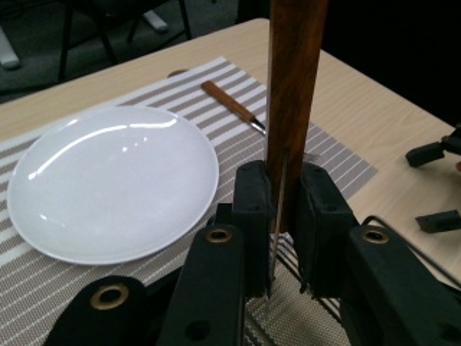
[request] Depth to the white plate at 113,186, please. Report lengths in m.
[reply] 0.322 m.
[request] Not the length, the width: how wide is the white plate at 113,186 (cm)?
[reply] 19.7 cm.
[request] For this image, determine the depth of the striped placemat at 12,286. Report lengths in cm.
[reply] 25.7 cm.
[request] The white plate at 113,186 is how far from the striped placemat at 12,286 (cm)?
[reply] 11.7 cm.
